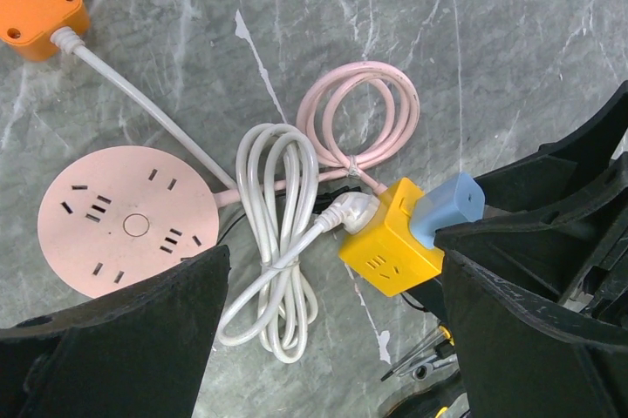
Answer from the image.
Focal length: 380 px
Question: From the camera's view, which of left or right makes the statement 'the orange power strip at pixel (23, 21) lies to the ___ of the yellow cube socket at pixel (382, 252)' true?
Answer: Left

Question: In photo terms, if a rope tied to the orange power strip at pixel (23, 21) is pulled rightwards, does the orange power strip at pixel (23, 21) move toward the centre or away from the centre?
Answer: Toward the centre

